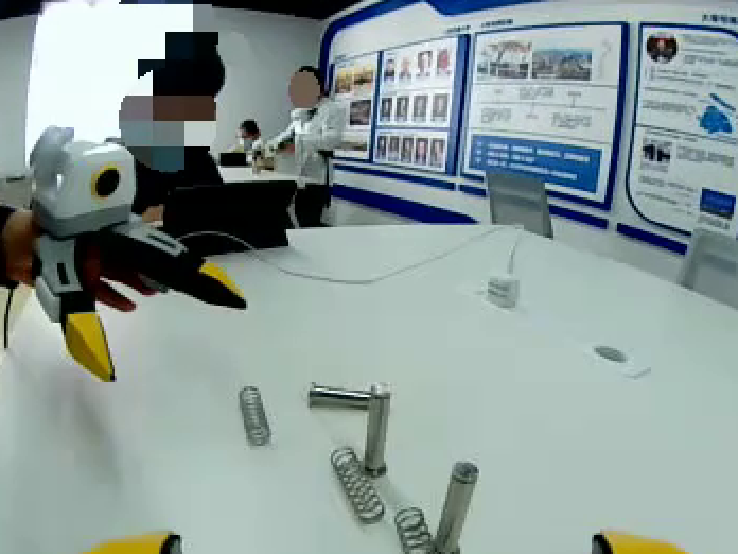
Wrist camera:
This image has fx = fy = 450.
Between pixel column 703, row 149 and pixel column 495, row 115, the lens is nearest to pixel column 703, row 149.
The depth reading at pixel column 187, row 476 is 22.6 cm.
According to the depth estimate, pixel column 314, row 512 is 21.2 cm from the camera.
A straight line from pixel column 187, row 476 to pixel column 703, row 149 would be 222.6 cm long.
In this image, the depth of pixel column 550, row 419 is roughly 31.4 cm.
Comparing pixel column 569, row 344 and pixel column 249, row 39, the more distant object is pixel column 249, row 39.
